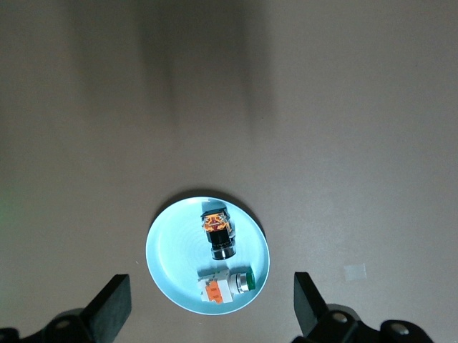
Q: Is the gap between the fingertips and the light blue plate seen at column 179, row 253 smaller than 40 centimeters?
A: yes
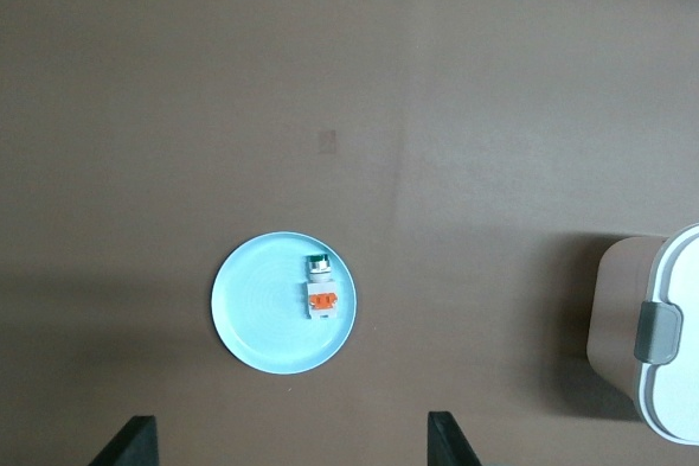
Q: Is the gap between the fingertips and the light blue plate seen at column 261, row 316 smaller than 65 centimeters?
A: yes
